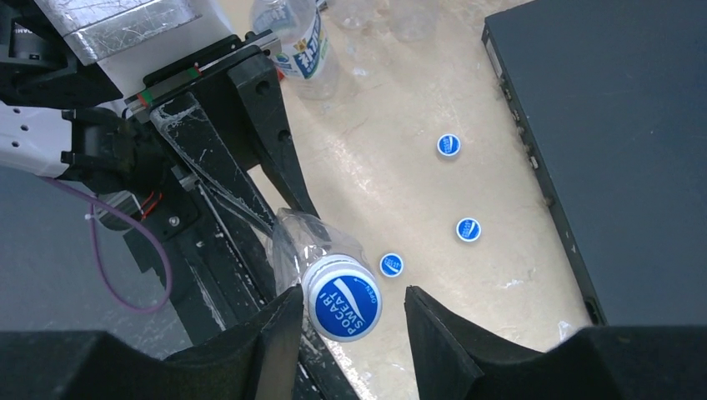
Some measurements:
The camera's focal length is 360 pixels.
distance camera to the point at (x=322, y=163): 50 cm
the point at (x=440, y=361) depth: 8 cm
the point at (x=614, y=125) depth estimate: 40 cm
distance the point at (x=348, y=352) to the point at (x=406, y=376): 8 cm
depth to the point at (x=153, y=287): 50 cm
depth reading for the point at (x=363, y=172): 49 cm
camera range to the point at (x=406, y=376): 44 cm
